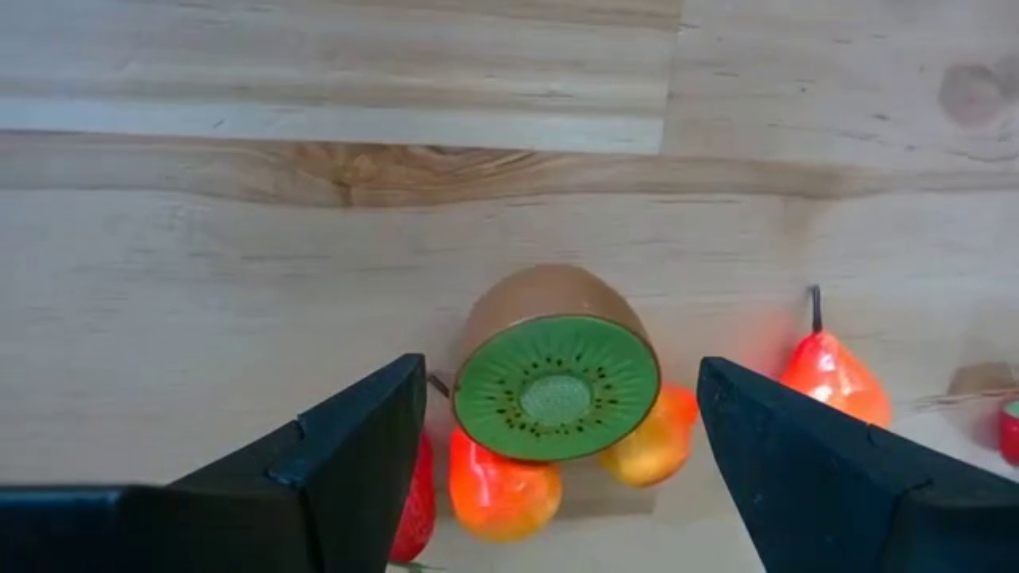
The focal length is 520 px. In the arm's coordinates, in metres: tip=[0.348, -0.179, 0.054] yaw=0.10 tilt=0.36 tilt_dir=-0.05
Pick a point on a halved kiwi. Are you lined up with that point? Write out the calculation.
Halved kiwi: at (558, 382)
Going straight down, the gripper lands at: (555, 375)
Gap right in the picture ≈ 0.002 m
Gap up in the picture ≈ -0.002 m
Picture right, in the arm's axes = (cos(yaw), sin(yaw)) = (cos(0.10), sin(0.10)) = (0.995, 0.100)
Picture up, in the arm's axes = (-sin(yaw), cos(yaw)) = (-0.100, 0.995)
Move = gap right × picture right + gap up × picture up = 0.002 × (0.995, 0.100) + (-0.002) × (-0.100, 0.995) = (0.002, -0.002) m
Goal = tip + move = (0.348, -0.179) + (0.002, -0.002) = (0.350, -0.181) m
Length of the move = √(0.002² + (-0.002)²) = 0.003 m
Lined up (within 0.02 m)? 0.003 < 0.02, so yes
